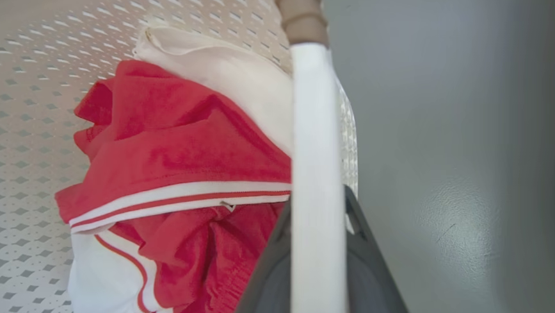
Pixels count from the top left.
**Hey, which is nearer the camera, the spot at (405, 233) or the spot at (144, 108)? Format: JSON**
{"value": "spot at (144, 108)"}

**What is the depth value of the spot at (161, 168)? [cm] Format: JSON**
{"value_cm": 15.8}

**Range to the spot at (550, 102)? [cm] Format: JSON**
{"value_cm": 29.3}

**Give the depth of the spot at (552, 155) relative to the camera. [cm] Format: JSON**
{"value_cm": 28.3}

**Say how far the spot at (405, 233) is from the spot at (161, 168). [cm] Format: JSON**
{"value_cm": 24.9}

